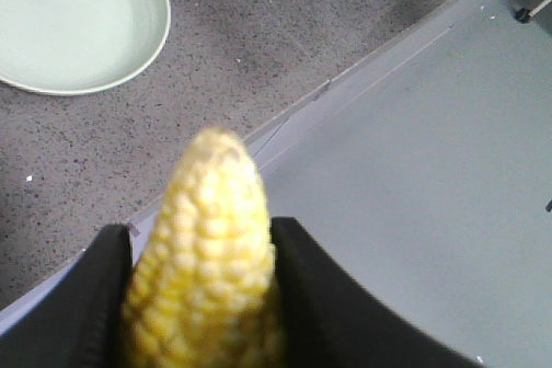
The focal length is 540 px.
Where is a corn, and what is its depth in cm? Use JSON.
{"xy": [202, 324], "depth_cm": 8.4}
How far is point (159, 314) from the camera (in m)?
0.083
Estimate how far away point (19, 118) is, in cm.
42.9
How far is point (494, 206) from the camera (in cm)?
166.3
